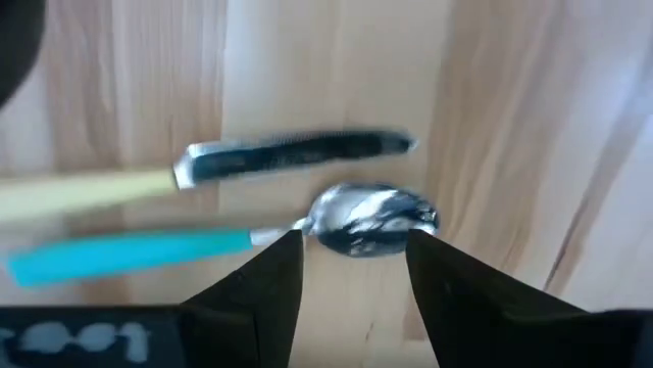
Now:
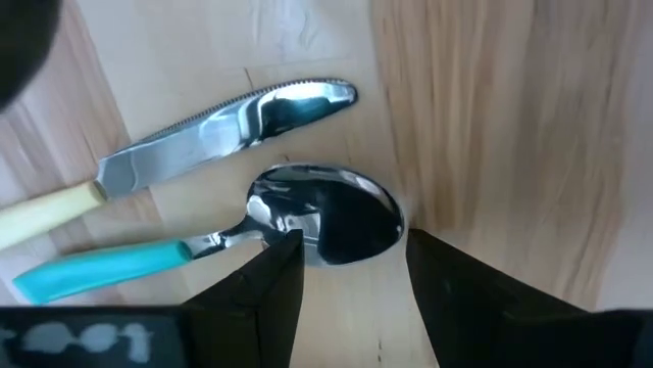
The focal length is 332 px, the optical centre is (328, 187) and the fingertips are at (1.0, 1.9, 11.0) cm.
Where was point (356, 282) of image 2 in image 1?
[372, 276]
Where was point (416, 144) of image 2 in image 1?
[439, 181]
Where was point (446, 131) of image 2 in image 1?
[457, 176]
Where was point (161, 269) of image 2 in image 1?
[209, 255]
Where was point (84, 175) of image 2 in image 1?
[151, 159]
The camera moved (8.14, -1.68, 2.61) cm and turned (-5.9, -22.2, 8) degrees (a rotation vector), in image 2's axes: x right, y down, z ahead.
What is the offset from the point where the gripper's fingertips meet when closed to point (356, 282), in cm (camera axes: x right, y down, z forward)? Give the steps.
In image 1: (372, 276)
Lens distortion: small
Corrected for the turn = (372, 276) rotated by (5.9, 22.2, -8) degrees = (526, 233)
Parallax in x = 526 − 356 = 170 px
Pixels from centre = 526 − 328 = 198 px
Depth = (focal length × move right − pixels from centre × move ahead) ÷ parallax = (332 × 8.14 − 198 × 2.61) ÷ 170 = (2702.48 − 516.78) ÷ 170 = 2185.7 ÷ 170 = 12.9 cm
Right of the camera = (x − centre x) × depth ÷ focal length = (356 − 328) × 12.9 ÷ 332 = 1.1 cm
Down from the camera = (y − centre y) × depth ÷ focal length = (282 − 187) × 12.9 ÷ 332 = 3.7 cm
Offset = (right, down, depth) − fingertips = (1.1, 3.7, 12.9) − (1.0, 1.9, 11.0) = (0.1, 1.8, 1.9) cm
Between the fingers? no
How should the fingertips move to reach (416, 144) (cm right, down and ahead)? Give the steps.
In image 1: (439, 181)
Lens distortion: small
Corrected for the turn = (439, 181) rotated by (5.9, 22.2, -8) degrees = (610, 110)
Parallax in x = 610 − 416 = 194 px
Pixels from centre = 610 − 328 = 282 px
Depth = (focal length × move right − pixels from centre × move ahead) ÷ parallax = (332 × 8.14 − 282 × 2.61) ÷ 194 = (2702.48 − 736.02) ÷ 194 = 1966.46 ÷ 194 = 10.1 cm
Right of the camera = (x − centre x) × depth ÷ focal length = (416 − 328) × 10.1 ÷ 332 = 2.7 cm
Down from the camera = (y − centre y) × depth ÷ focal length = (144 − 187) × 10.1 ÷ 332 = -1.3 cm
Offset = (right, down, depth) − fingertips = (2.7, -1.3, 10.1) − (1.0, 1.9, 11.0) = (1.7, -3.2, -0.9) cm
Between the fingers? no
